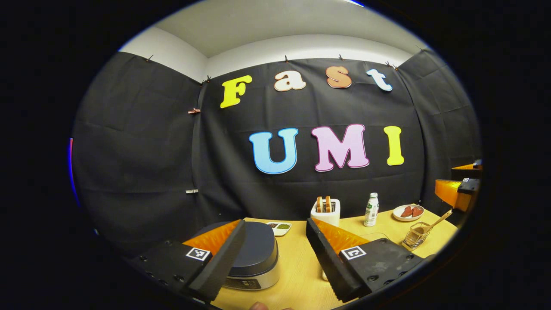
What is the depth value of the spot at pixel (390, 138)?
Relative to the camera, the spot at pixel (390, 138) sits at a depth of 62.5 centimeters.

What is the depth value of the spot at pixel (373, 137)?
Relative to the camera, the spot at pixel (373, 137) sits at a depth of 67.2 centimeters.

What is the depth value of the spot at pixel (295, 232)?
Relative to the camera, the spot at pixel (295, 232) sits at a depth of 63.4 centimeters.

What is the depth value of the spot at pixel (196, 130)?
Relative to the camera, the spot at pixel (196, 130) sits at a depth of 101.1 centimeters.

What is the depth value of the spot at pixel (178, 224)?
Relative to the camera, the spot at pixel (178, 224) sits at a depth of 69.0 centimeters.

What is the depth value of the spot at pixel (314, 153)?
Relative to the camera, the spot at pixel (314, 153) sits at a depth of 81.9 centimeters.

